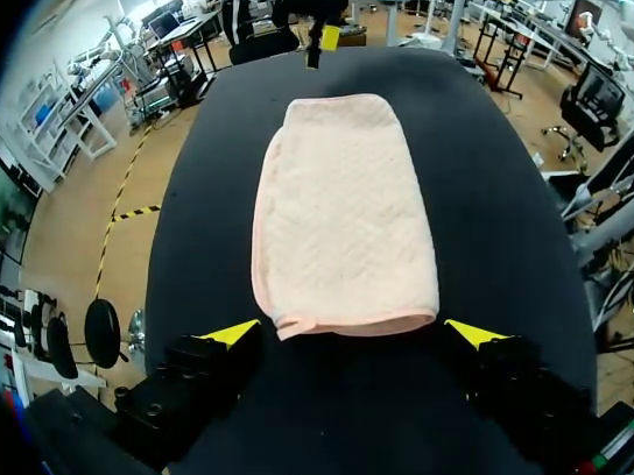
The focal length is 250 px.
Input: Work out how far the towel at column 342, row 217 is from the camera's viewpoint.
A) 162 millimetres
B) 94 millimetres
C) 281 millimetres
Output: C
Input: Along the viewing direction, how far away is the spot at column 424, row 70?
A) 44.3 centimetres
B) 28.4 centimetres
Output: A
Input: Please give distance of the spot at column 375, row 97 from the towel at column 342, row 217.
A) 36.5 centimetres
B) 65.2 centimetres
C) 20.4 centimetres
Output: C
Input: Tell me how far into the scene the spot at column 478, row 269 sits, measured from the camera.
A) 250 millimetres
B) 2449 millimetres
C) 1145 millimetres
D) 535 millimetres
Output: A
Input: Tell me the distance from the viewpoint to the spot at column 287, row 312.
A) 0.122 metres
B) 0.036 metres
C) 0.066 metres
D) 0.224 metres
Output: D
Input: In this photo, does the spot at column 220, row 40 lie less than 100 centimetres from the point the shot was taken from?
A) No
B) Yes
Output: A
